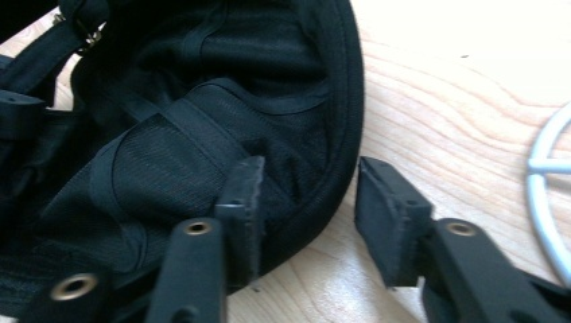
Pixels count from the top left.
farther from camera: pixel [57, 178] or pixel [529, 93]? pixel [57, 178]
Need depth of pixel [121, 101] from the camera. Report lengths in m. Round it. 0.18
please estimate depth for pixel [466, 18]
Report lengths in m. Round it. 0.17
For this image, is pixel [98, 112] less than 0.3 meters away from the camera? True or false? true
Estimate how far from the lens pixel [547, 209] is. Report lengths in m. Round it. 0.11
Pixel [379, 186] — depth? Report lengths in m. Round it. 0.08
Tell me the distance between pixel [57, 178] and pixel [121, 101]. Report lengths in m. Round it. 0.06
